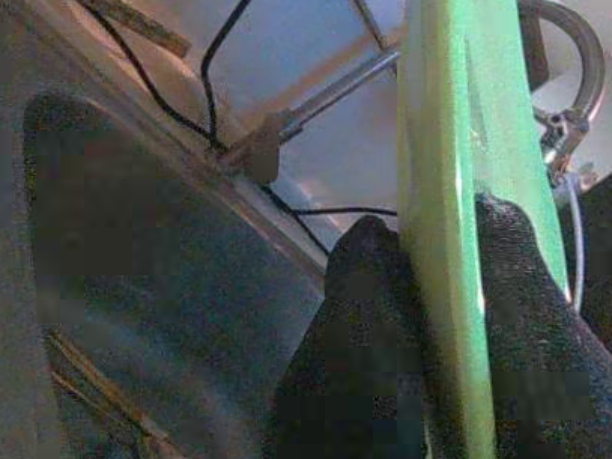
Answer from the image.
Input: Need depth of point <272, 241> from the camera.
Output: 24.6 inches.
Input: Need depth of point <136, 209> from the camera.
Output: 20.5 inches.
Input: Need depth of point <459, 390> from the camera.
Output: 2.5 inches.
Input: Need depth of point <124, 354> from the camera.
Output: 23.4 inches.
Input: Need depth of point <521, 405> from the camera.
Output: 2.3 inches.
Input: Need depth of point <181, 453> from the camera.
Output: 24.2 inches.
